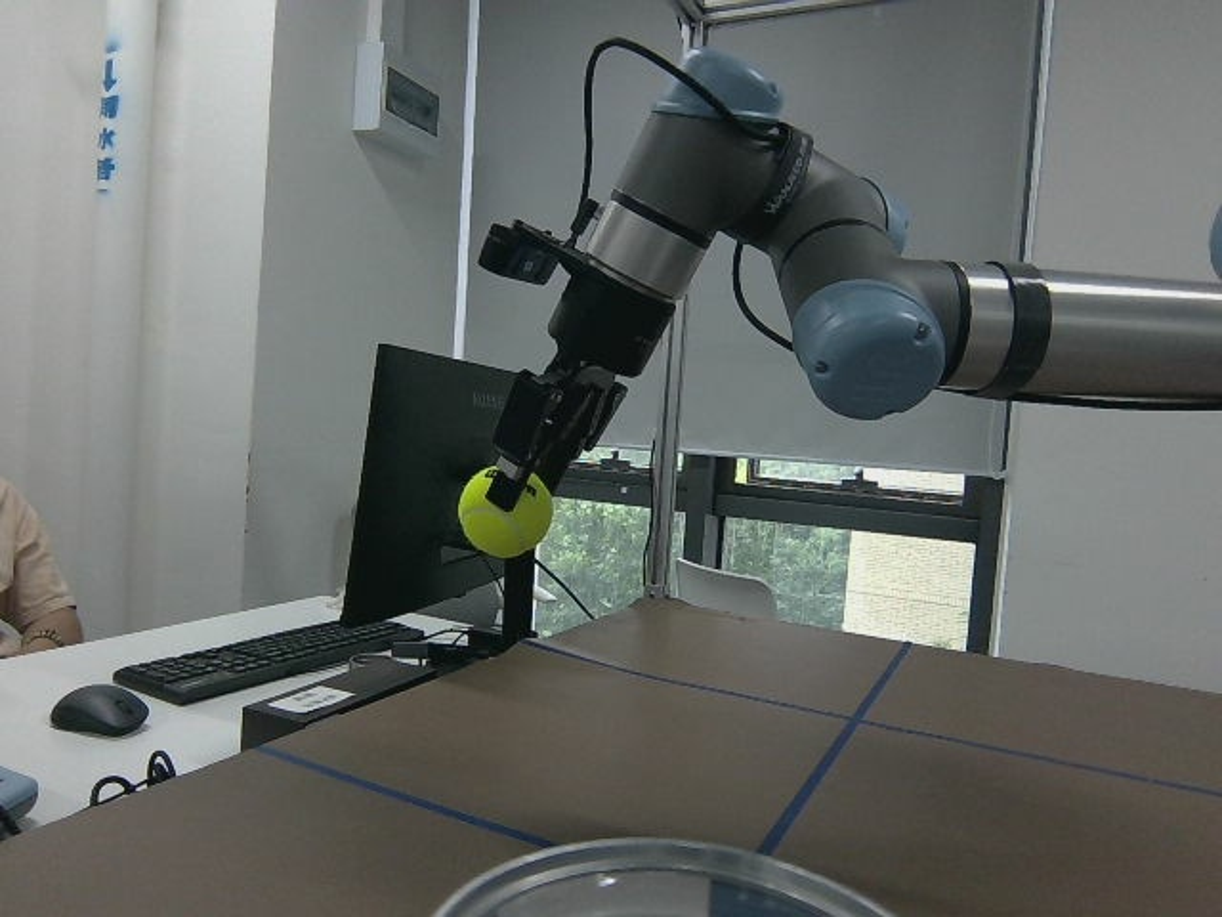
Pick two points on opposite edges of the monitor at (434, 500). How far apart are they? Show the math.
Physical span ≈ 31.2 cm
Edges: (420, 608), (453, 360)
Span in pixels = sqrt((453 - 420)^2 + (608 - 360)^2) = 250 px
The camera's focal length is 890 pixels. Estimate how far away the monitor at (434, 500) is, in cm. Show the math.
Depth = focal length * physical span / span in pixels = 890 * 31.2 / 250 = 111.1 cm
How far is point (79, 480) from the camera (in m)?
2.349
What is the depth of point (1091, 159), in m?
2.111
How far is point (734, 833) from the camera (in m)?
0.625
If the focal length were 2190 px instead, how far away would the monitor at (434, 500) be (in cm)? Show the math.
Depth = focal length * physical span / span in pixels = 2190 * 31.2 / 250 = 273.3 cm
